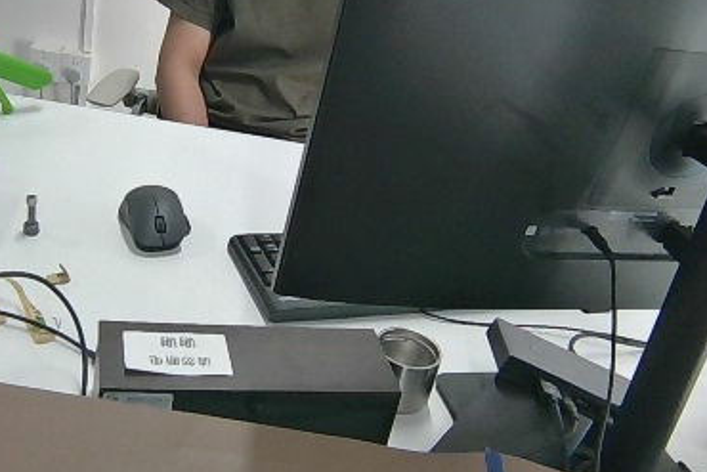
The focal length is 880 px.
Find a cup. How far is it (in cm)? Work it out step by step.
Pixel: (413, 354)
Endpoints: (405, 330), (424, 404)
Size in pixels = √((424 - 405)² + (404 - 330)²) = 76 px
True size ≈ 6.5 cm
Depth = focal length × true size / size in pixels = 880 × 6.5 / 76 = 75.3 cm
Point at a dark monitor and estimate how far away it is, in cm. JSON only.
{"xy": [549, 16], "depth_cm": 54.3}
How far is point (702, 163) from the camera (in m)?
0.59
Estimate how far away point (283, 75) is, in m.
1.50
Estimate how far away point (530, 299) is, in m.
0.67
